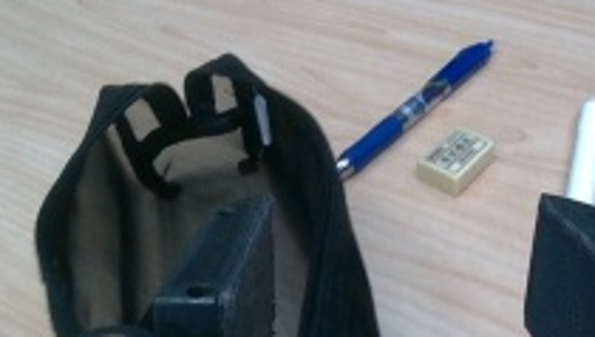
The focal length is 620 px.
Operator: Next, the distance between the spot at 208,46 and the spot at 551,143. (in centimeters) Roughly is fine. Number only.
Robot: 22
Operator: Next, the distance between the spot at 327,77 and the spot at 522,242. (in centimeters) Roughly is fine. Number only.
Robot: 16
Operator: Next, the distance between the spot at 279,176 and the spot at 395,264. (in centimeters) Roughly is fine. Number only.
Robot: 7
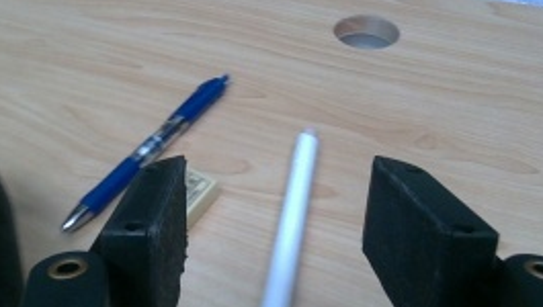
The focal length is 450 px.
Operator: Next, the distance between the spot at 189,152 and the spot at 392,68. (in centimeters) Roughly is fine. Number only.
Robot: 16
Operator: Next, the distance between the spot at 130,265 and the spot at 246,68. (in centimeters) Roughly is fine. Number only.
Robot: 26
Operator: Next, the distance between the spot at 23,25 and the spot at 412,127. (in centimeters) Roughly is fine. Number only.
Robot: 33
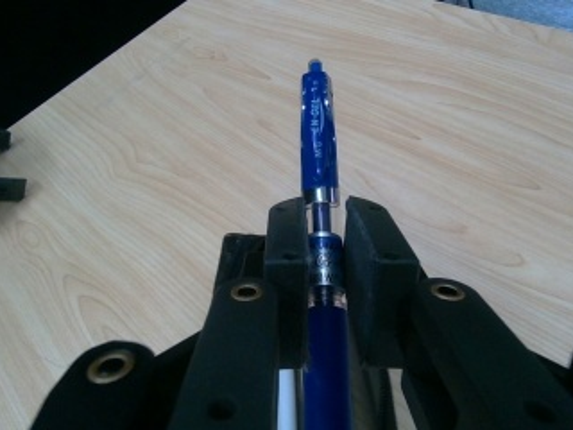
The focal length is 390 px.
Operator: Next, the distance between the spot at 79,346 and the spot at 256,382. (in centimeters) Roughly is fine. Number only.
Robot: 29
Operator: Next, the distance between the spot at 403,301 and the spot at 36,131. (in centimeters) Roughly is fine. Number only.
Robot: 51
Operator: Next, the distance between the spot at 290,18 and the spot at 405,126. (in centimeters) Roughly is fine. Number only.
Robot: 23
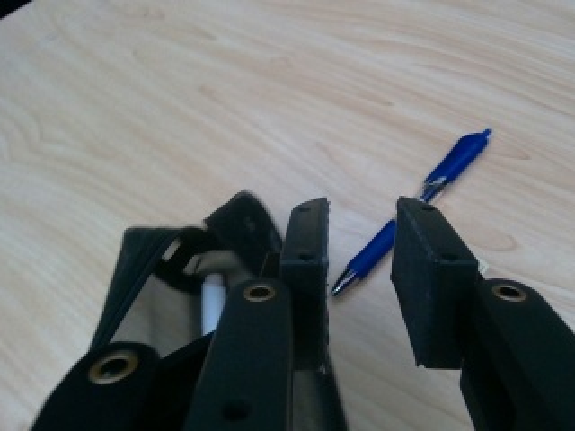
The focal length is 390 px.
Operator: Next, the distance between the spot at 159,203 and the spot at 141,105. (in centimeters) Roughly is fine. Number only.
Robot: 10
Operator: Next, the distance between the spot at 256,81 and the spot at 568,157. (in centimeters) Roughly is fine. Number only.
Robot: 23
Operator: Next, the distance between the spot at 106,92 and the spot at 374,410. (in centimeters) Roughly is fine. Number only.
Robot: 32
